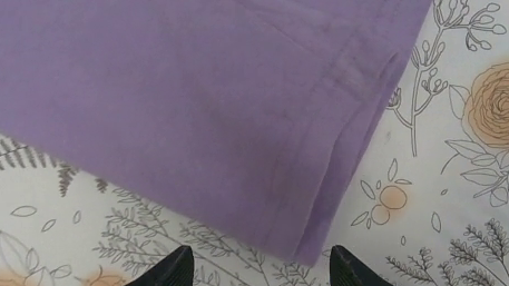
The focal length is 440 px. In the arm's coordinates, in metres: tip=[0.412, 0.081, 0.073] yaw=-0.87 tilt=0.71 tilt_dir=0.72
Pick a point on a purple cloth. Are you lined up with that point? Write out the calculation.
Purple cloth: pixel (213, 68)
Where the gripper would land if it went straight down: (263, 217)
Error right in the picture ≈ -0.024 m
Error up in the picture ≈ 0.068 m
Picture right, in the arm's axes = (cos(yaw), sin(yaw)) = (cos(-0.87), sin(-0.87)) = (0.645, -0.764)
Picture up, in the arm's axes = (-sin(yaw), cos(yaw)) = (0.764, 0.645)
Move = error right × picture right + error up × picture up = -0.024 × (0.645, -0.764) + 0.068 × (0.764, 0.645) = (0.036, 0.062) m
Target = tip + move = (0.412, 0.081) + (0.036, 0.062) = (0.448, 0.143) m
Distance to move = √(0.036² + 0.062²) = 0.072 m
Lined up (within 0.02 m)? 0.072 ≥ 0.02, so no
